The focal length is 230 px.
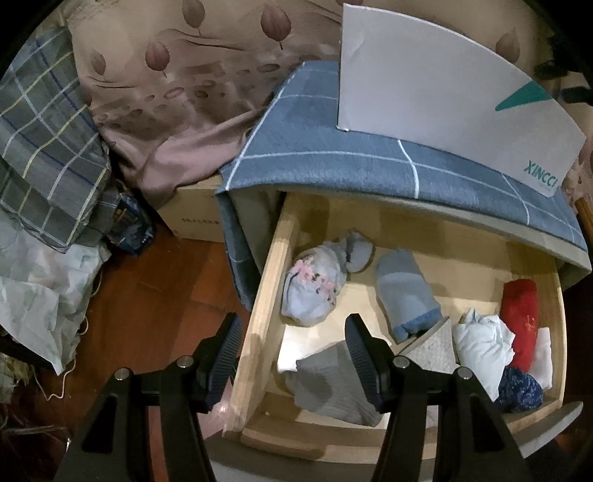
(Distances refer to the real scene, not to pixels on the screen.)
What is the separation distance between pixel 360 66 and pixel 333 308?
22.5 centimetres

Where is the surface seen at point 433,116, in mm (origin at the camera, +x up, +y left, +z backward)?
(115, -116, -137)

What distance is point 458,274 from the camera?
0.25 m

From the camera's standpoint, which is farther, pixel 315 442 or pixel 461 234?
pixel 461 234

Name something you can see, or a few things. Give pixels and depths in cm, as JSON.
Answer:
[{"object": "wooden drawer", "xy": [265, 297], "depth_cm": 17.2}, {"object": "light blue roll", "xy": [406, 293], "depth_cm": 20.0}, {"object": "white box", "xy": [426, 85], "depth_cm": 11.6}, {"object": "blue checked cloth", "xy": [315, 148], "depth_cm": 15.4}, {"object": "floral roll", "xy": [315, 286], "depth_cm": 19.6}, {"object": "cardboard box", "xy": [193, 211], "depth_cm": 53.3}]

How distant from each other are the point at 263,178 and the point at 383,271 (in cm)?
15.5

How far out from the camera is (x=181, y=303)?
0.57m

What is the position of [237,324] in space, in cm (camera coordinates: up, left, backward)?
(-3.3, 2.6, -10.2)

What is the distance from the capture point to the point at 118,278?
61.7 cm

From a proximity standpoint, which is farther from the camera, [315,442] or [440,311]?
[440,311]

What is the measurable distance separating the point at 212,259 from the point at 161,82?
19.89 inches

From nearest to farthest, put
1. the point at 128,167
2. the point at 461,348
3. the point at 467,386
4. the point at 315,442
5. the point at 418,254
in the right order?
1. the point at 467,386
2. the point at 315,442
3. the point at 461,348
4. the point at 418,254
5. the point at 128,167

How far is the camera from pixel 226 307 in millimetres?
566

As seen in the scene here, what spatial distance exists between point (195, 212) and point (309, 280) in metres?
0.45

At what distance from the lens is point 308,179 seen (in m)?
0.14

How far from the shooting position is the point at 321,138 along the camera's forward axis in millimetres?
164

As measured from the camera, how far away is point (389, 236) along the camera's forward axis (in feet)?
0.91

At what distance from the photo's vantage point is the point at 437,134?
0.492 feet
